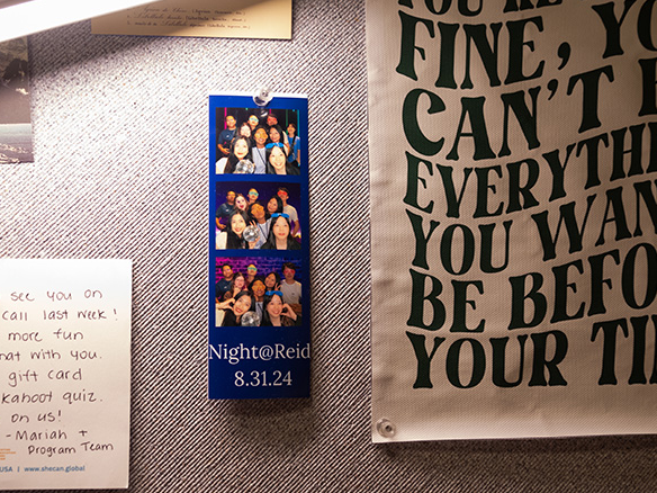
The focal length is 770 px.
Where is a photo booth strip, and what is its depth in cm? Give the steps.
Position in the image: (259, 248)
Edges: (259, 95), (259, 396)
Apparent size = 396 - 95 = 301 px
Real size ~ 15.1 cm
Depth = focal length * real size / apparent size = 770 * 15.1 / 301 = 38.6 cm
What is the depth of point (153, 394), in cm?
38.0
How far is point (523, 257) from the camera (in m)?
0.40
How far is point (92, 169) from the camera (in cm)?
38.3
